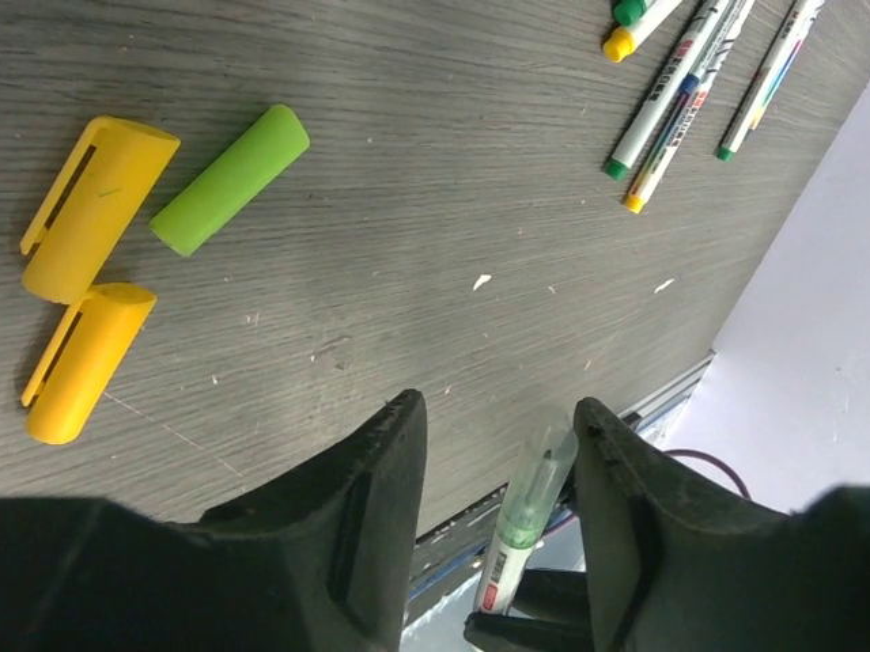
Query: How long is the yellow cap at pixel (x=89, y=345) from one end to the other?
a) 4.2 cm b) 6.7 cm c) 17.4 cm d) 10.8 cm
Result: a)
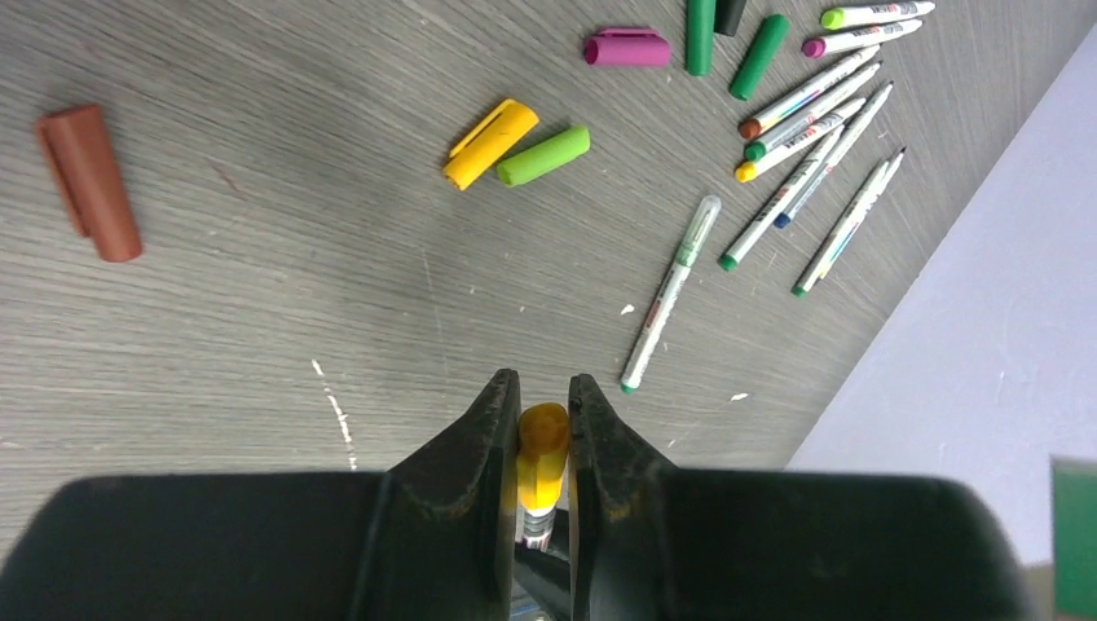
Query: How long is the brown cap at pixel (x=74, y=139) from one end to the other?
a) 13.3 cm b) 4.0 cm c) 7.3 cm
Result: b)
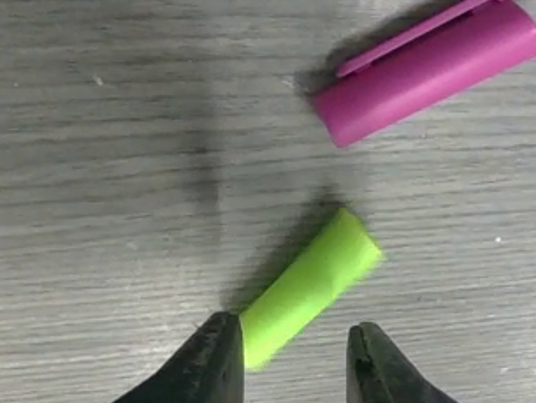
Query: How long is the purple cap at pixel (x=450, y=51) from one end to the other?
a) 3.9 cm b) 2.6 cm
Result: a)
